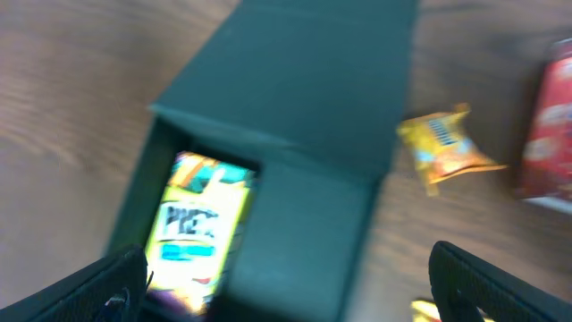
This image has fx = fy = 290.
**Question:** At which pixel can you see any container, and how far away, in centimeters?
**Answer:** 304,223, 28.5 cm

